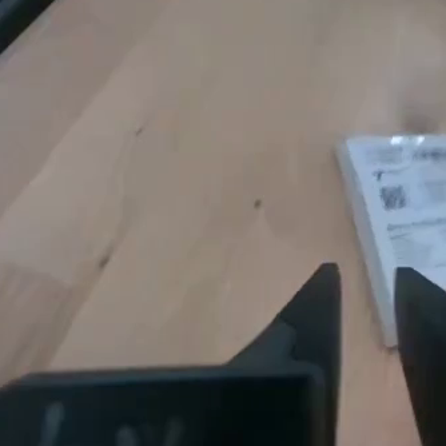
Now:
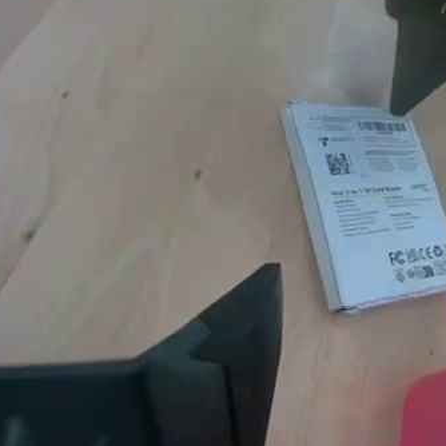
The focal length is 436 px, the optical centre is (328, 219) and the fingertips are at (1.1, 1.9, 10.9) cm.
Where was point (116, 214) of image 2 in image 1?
[181, 242]
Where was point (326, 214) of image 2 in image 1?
[382, 250]
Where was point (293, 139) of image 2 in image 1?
[348, 175]
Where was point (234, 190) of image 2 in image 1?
[291, 222]
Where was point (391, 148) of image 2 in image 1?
out of view
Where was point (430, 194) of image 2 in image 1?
out of view
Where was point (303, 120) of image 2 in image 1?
[359, 156]
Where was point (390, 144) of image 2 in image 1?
out of view
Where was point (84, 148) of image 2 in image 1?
[154, 181]
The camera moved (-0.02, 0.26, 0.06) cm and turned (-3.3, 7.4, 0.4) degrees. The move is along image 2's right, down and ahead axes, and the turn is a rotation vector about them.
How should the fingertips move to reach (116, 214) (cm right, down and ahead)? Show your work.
In image 1: (181, 242)
Lens distortion: small
Corrected for the turn = (181, 242) rotated by (3.3, -7.4, -0.4) degrees = (115, 219)
Disparity in y = 219 - 214 = 5 px, too small to triangulate
Estimated depth ≈ 18.9 cm
Right of the camera = (x - centre x) * depth / focal length = (116 - 328) * 18.9 / 436 = -9.2 cm
Down from the camera = (y - centre y) * depth / focal length = (214 - 219) * 18.9 / 436 = -0.2 cm
From the fingertips = (right, down, depth) - fingertips = (-9.2, -0.2, 18.9) - (1.1, 1.9, 10.9) = (-10.3, -2.1, 8.0) cm
Would the fingertips close on that exact spot? no
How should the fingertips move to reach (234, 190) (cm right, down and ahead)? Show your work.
In image 1: (291, 222)
Lens distortion: small
Corrected for the turn = (291, 222) rotated by (3.3, -7.4, -0.4) degrees = (233, 197)
Disparity in y = 197 - 190 = 7 px, too small to triangulate
Estimated depth ≈ 21.8 cm
Right of the camera = (x - centre x) * depth / focal length = (234 - 328) * 21.8 / 436 = -4.7 cm
Down from the camera = (y - centre y) * depth / focal length = (190 - 219) * 21.8 / 436 = -1.5 cm
From the fingertips = (right, down, depth) - fingertips = (-4.7, -1.5, 21.8) - (1.1, 1.9, 10.9) = (-5.8, -3.4, 10.9) cm
Would the fingertips close on that exact spot? no
